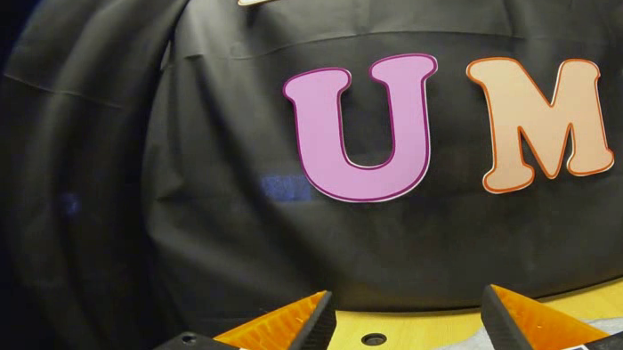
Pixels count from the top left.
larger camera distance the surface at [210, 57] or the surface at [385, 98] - The surface at [210, 57]
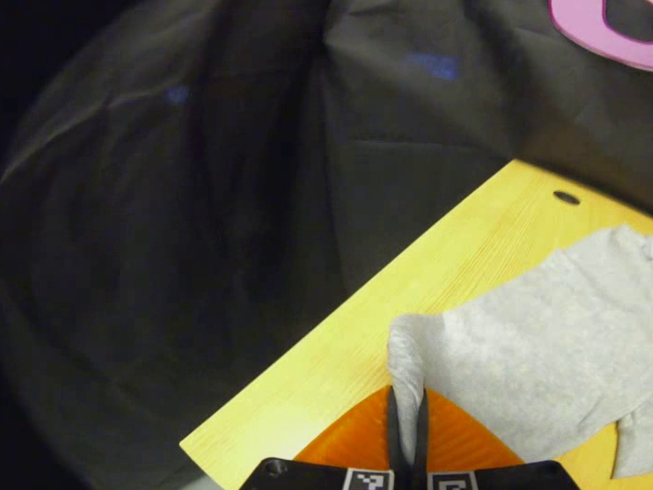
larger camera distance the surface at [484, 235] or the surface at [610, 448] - The surface at [484, 235]
